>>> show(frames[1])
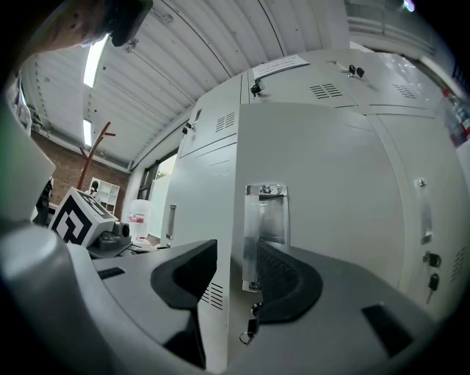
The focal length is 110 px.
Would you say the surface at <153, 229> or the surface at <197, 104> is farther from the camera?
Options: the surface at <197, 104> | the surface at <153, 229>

the surface at <153, 229>

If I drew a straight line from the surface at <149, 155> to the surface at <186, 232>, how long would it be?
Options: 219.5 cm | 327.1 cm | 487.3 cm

327.1 cm

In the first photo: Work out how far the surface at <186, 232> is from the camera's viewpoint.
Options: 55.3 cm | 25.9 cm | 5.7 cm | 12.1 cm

25.9 cm

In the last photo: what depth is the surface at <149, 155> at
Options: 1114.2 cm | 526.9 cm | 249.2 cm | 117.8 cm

249.2 cm

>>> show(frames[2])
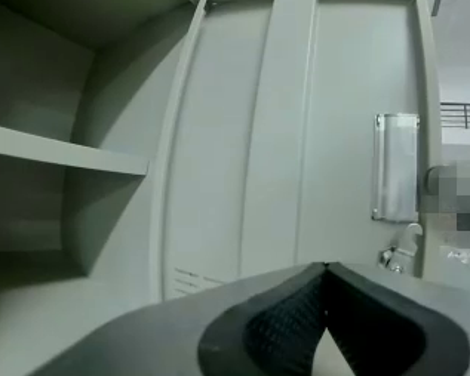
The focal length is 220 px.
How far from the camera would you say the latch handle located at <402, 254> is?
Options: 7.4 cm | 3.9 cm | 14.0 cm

14.0 cm

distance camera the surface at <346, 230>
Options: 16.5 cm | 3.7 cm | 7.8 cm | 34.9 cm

16.5 cm

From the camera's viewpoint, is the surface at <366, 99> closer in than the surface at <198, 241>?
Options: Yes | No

Yes

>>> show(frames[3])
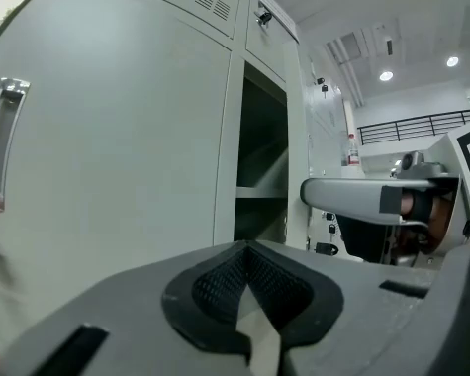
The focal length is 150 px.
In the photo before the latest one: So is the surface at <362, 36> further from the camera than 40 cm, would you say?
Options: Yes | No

No

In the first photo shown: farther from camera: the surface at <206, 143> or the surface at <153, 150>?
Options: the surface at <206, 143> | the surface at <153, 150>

the surface at <153, 150>

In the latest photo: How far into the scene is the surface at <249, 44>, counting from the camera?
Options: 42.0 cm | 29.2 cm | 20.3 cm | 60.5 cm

20.3 cm

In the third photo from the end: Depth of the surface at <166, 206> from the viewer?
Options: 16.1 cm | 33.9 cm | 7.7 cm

33.9 cm

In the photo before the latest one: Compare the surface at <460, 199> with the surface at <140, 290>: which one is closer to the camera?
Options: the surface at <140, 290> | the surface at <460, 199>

the surface at <460, 199>

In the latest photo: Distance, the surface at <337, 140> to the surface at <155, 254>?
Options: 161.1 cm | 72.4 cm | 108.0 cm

72.4 cm

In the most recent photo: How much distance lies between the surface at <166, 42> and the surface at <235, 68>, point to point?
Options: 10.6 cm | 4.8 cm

10.6 cm

